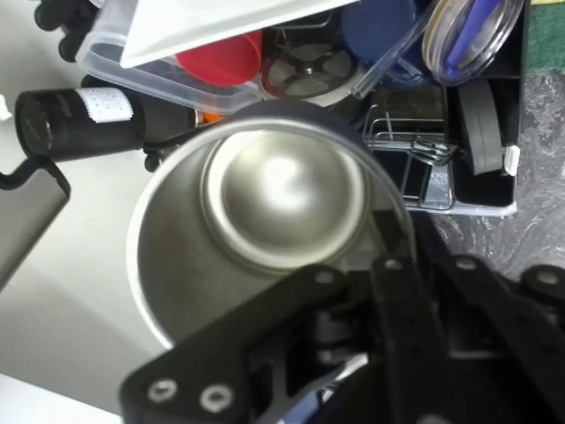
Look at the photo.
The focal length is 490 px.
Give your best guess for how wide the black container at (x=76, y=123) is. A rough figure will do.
About 7 centimetres
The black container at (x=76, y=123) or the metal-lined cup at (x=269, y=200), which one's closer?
The metal-lined cup
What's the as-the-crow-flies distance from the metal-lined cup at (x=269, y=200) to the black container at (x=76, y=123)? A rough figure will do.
About 39 centimetres
